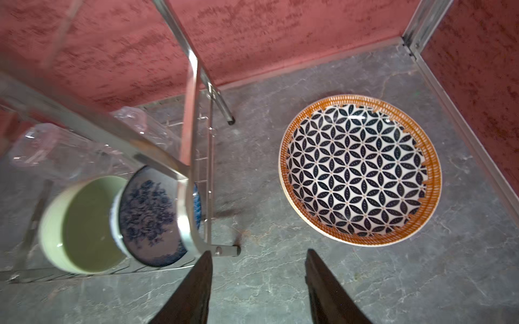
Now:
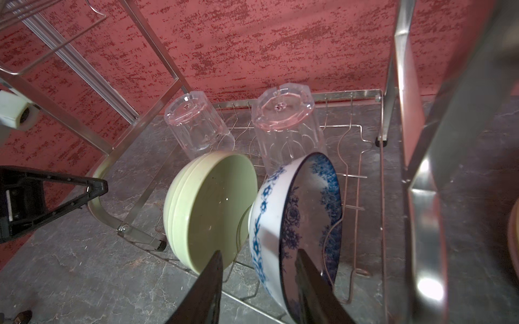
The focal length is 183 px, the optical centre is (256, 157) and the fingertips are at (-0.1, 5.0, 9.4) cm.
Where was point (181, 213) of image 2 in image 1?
[52, 243]
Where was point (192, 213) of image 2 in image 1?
[64, 238]
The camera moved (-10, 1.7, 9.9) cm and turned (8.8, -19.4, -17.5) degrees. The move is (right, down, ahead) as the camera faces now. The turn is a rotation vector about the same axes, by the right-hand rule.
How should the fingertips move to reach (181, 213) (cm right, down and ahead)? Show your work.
Same point in image 1: (52, 243)
Lens distortion: small
Without the rotation = (52, 243) rotated by (-8.8, 19.4, 17.5) degrees = (134, 206)
Shift in x = 134 - 181 = -47 px
Pixels from centre = 134 - 256 = -122 px
Depth = (focal length · move right - pixels from centre · move ahead) / shift = (183 · (-10) - (-122) · 9.9) / (-47) = (-1830 - (-1207.8)) / (-47) = -622.2 / (-47) = 13.2 cm
Right of the camera ≈ -5.4 cm
Down from the camera ≈ 3.8 cm
Offset = (right, down, depth) - fingertips = (-5.4, 3.8, 13.2) - (-0.1, 5.0, 9.4) = (-5.3, -1.2, 3.8) cm
Between the fingers? no
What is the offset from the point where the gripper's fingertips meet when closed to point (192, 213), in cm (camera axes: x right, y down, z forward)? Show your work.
Same point in image 1: (64, 238)
Lens distortion: small
Without the rotation = (64, 238) rotated by (-8.8, 19.4, 17.5) degrees = (142, 206)
Shift in x = 142 - 192 = -50 px
Pixels from centre = 142 - 256 = -114 px
Depth = (focal length · move right - pixels from centre · move ahead) / shift = (183 · (-10) - (-114) · 9.9) / (-50) = (-1830 - (-1128.6)) / (-50) = -701.4 / (-50) = 14.0 cm
Right of the camera ≈ -4.9 cm
Down from the camera ≈ 4.0 cm
Offset = (right, down, depth) - fingertips = (-4.9, 4.0, 14.0) - (-0.1, 5.0, 9.4) = (-4.8, -1.0, 4.6) cm
Between the fingers? no
